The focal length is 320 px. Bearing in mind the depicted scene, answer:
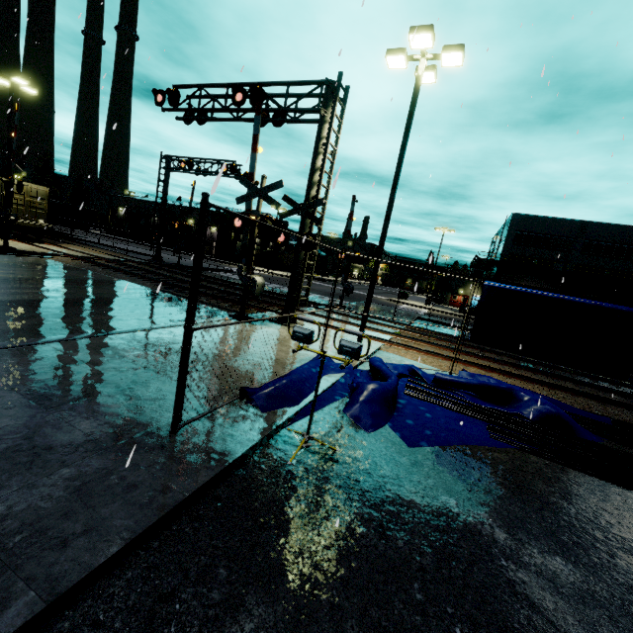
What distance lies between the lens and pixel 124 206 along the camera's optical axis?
6275cm

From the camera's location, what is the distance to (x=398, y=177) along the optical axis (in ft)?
35.7

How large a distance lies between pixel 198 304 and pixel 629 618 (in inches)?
572

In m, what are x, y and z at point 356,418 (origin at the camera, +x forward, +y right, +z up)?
(5.77, 0.73, -1.86)

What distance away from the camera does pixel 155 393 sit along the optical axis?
5.18m

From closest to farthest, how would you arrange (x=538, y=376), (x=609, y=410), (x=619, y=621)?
1. (x=619, y=621)
2. (x=609, y=410)
3. (x=538, y=376)

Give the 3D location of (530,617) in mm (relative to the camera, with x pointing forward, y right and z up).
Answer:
(2850, 1928, -2712)

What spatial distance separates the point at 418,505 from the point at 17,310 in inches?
428

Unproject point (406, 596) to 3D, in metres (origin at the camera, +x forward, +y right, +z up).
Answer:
(2.81, 0.79, -2.49)

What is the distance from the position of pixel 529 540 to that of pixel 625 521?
2.03 meters

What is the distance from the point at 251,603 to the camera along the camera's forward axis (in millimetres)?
2508

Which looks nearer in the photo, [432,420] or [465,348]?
[432,420]

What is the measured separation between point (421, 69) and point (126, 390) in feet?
40.9

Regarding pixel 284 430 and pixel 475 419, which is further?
pixel 475 419

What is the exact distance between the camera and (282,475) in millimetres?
4055

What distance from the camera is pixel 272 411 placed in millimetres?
5332

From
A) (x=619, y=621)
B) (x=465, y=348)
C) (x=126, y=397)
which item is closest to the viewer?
(x=619, y=621)

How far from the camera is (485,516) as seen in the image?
404cm

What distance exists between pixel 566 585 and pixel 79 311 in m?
12.1

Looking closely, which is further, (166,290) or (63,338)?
(166,290)

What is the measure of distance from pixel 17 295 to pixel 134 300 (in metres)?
3.40

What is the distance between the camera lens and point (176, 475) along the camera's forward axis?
3494mm

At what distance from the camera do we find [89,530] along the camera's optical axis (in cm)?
268
